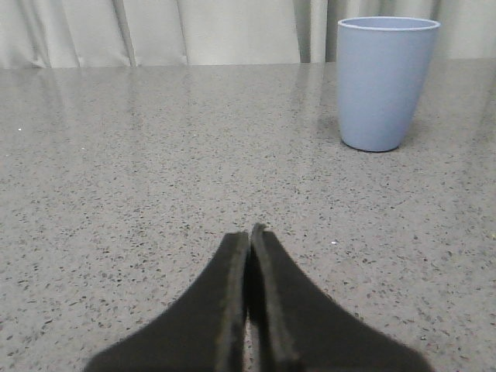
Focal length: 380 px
the blue cup length (centimeters):
12
